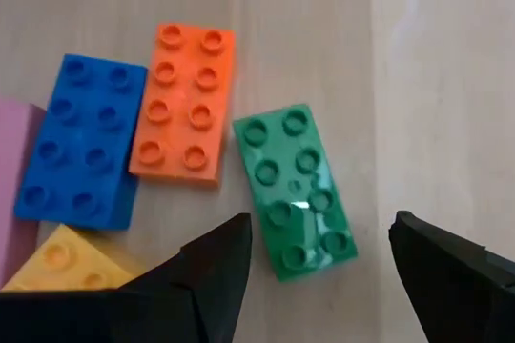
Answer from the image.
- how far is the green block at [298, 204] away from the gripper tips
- 1.3cm
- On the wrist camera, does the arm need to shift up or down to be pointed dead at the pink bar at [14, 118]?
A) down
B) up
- B
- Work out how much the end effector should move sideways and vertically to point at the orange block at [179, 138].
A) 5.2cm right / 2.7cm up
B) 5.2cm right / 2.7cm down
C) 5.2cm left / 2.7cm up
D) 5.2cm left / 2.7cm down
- C
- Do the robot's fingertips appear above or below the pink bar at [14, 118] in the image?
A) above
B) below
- B
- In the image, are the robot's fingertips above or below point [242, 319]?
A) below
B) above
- B
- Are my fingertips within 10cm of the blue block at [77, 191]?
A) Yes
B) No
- A
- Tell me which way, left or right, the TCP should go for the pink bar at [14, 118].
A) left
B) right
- A
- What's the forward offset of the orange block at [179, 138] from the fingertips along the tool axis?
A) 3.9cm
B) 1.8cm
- B
